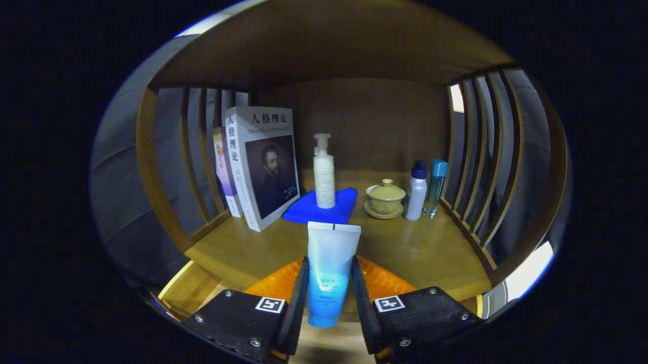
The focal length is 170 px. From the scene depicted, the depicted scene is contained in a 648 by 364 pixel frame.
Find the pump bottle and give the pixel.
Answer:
[324, 174]

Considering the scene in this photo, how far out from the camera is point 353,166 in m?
0.431

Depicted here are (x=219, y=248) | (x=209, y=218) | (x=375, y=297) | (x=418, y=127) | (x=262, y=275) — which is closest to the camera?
(x=375, y=297)

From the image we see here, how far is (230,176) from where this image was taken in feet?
1.026

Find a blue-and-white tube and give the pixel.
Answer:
(330, 268)

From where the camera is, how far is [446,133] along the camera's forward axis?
324 millimetres

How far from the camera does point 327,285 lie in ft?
0.361

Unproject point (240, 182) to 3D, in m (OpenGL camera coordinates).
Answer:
(-0.155, 0.013, -0.263)

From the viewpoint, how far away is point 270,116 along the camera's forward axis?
28.5cm

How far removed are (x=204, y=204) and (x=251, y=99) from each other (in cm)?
35.2

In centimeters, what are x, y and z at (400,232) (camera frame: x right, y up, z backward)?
(13.5, -9.6, -28.2)

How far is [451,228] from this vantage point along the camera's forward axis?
0.868 feet

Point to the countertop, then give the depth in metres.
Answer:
(415, 253), 0.224 metres

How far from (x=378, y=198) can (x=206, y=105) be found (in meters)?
0.431

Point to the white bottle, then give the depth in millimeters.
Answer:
(416, 190), 285 millimeters

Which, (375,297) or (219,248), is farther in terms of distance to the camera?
(219,248)

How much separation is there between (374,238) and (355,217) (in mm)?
84

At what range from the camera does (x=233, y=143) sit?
235 mm

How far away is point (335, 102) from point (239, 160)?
0.934ft

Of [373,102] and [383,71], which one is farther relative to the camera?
[373,102]

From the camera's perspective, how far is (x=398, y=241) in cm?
25.8

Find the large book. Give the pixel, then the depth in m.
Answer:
(263, 164), 0.295 m
